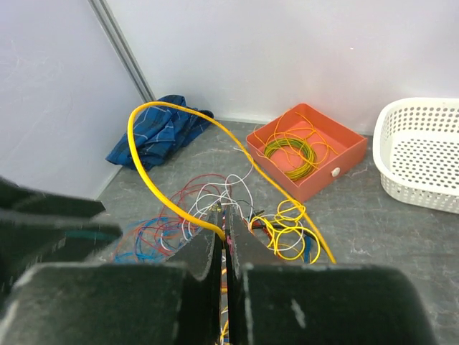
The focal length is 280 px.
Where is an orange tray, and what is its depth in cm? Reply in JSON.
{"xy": [323, 176], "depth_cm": 56.7}
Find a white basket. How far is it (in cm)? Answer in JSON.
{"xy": [417, 131], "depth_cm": 61.5}
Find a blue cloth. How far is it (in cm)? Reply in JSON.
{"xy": [165, 129], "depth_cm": 74.3}
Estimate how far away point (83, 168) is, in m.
0.77
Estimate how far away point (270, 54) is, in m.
0.65
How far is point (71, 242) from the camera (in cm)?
20.2
